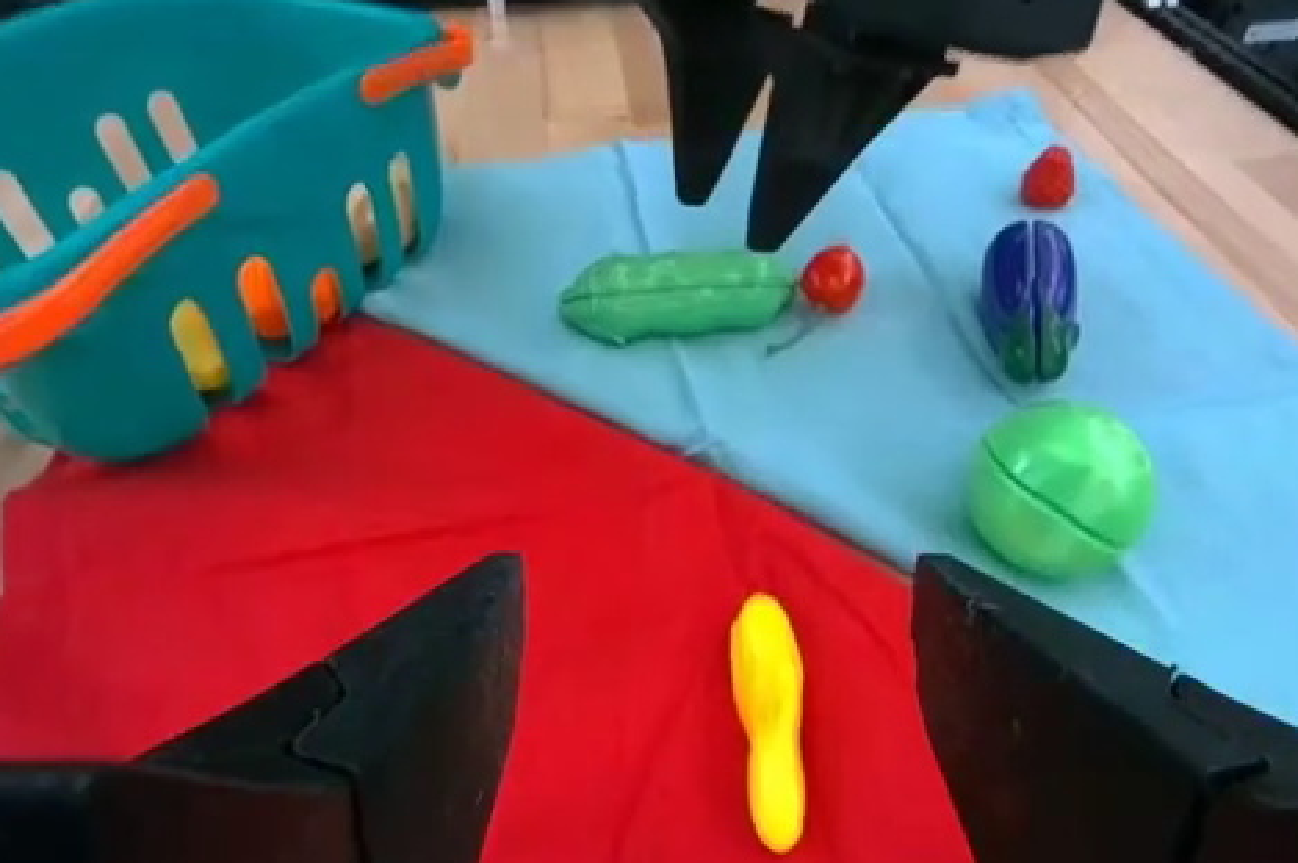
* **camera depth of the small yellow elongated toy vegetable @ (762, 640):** 23.0 cm.
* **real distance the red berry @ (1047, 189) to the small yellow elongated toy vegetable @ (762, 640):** 27.2 cm.
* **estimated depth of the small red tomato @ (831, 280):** 34.1 cm.
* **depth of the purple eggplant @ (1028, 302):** 31.2 cm.
